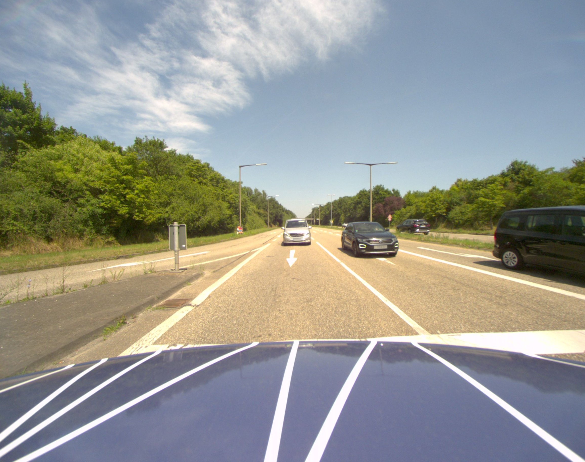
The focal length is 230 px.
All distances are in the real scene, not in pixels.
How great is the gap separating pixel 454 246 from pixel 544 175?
24994mm

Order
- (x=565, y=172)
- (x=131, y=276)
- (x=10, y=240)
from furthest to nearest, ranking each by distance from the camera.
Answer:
(x=565, y=172), (x=10, y=240), (x=131, y=276)

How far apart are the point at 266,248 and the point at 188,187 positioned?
15557 mm

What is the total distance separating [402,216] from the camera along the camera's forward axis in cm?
5326

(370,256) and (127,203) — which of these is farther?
(127,203)

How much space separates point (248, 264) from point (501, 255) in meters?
8.54

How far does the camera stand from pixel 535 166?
91.1 feet

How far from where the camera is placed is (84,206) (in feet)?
55.0

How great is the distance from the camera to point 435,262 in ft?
29.1

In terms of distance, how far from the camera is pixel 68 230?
16.2 m

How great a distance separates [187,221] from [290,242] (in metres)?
13.6

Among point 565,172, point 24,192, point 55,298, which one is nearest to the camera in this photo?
point 55,298

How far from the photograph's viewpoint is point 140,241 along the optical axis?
19955mm

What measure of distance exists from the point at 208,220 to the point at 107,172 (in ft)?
30.5

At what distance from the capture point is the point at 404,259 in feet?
31.4

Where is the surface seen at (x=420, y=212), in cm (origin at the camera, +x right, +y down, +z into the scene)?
(2489, -370, 4390)

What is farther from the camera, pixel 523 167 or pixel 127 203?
pixel 523 167

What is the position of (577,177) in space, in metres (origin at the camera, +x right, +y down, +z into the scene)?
(32.54, -6.08, 25.45)

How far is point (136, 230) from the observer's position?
20.6 m

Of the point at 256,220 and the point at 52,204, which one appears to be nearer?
the point at 52,204

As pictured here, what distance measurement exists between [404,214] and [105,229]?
5436 cm

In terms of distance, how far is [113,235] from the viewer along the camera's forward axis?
18.4 meters

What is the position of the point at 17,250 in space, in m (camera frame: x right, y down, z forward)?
(-15.35, 1.10, 13.13)
